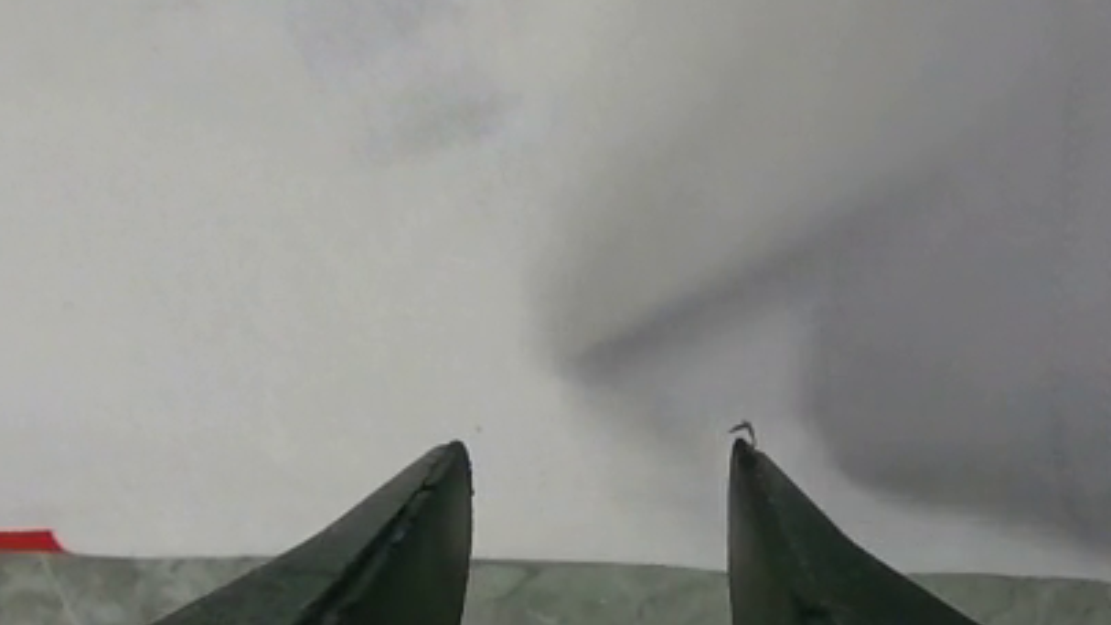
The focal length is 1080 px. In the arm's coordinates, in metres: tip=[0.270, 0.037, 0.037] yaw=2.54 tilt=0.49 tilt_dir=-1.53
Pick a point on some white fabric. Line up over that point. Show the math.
White fabric: at (278, 91)
Spot straight below the gripper: (654, 377)
Gap right in the picture ≈ -0.061 m
Gap up in the picture ≈ 0.042 m
Picture right, in the arm's axes = (cos(yaw), sin(yaw)) = (cos(2.54), sin(2.54)) = (-0.824, 0.566)
Picture up, in the arm's axes = (-sin(yaw), cos(yaw)) = (-0.566, -0.824)
Move = gap right × picture right + gap up × picture up = -0.061 × (-0.824, 0.566) + 0.042 × (-0.566, -0.824) = (0.026, -0.069) m
Goal = tip + move = (0.270, 0.037) + (0.026, -0.069) = (0.296, -0.032) m
Length of the move = √(0.026² + (-0.069)²) = 0.074 m
Lined up before the move (within 0.02 m)? 0.074 ≥ 0.02, so no
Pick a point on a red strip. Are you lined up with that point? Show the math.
Red strip: at (17, 538)
Spot straight below the gripper: (654, 377)
Gap right in the picture ≈ -0.150 m
Gap up in the picture ≈ -0.068 m
Picture right, in the arm's axes = (cos(yaw), sin(yaw)) = (cos(2.54), sin(2.54)) = (-0.824, 0.566)
Picture up, in the arm's axes = (-sin(yaw), cos(yaw)) = (-0.566, -0.824)
Move = gap right × picture right + gap up × picture up = -0.150 × (-0.824, 0.566) + (-0.068) × (-0.566, -0.824) = (0.162, -0.029) m
Goal = tip + move = (0.270, 0.037) + (0.162, -0.029) = (0.432, 0.008) m
Length of the move = √(0.162² + (-0.029)²) = 0.165 m
Lined up (within 0.02 m)? 0.165 ≥ 0.02, so no
